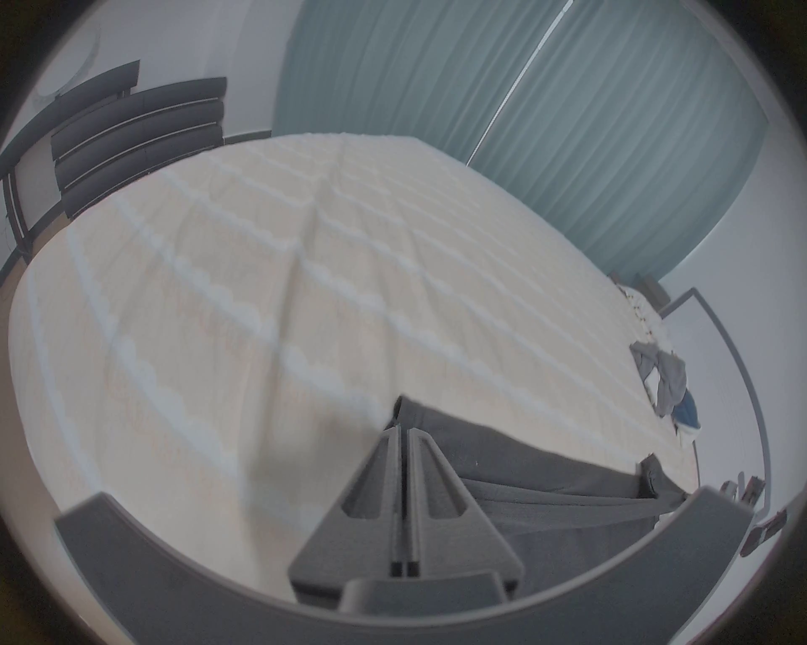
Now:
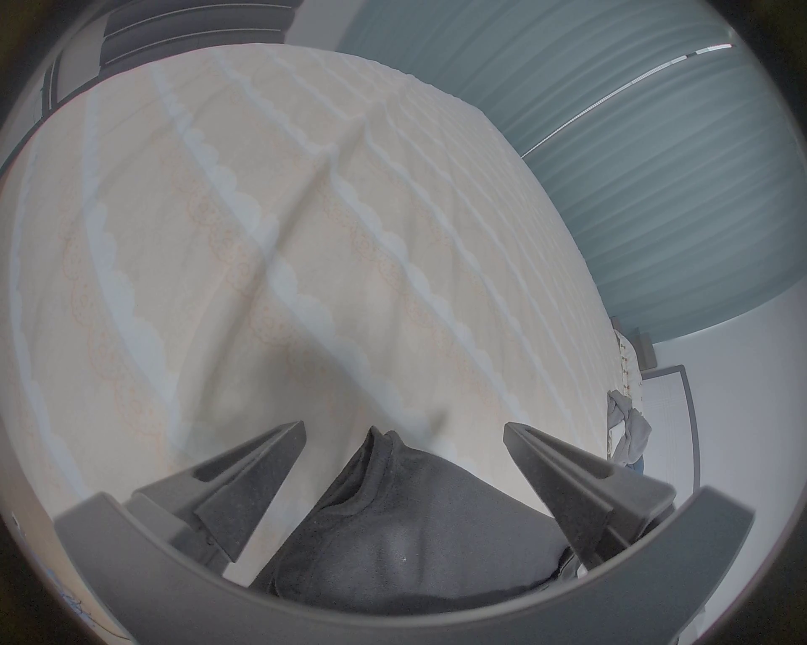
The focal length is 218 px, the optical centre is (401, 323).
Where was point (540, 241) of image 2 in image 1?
[507, 237]
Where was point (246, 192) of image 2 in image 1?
[244, 300]
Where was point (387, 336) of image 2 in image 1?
[387, 377]
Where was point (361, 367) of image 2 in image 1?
[373, 407]
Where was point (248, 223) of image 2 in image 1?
[254, 324]
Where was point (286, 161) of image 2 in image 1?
[266, 263]
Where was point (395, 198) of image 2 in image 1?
[361, 261]
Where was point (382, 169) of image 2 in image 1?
[343, 240]
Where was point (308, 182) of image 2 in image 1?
[288, 276]
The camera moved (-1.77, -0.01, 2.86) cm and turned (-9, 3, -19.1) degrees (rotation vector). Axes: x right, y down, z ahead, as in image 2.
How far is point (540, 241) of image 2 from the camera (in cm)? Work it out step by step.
Match in image 1: (507, 237)
Lens distortion: too large to triangulate
Estimated depth ≈ 39.0 cm
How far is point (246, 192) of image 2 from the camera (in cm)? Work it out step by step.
Match in image 1: (244, 300)
Lens distortion: too large to triangulate
Estimated depth ≈ 9.8 cm
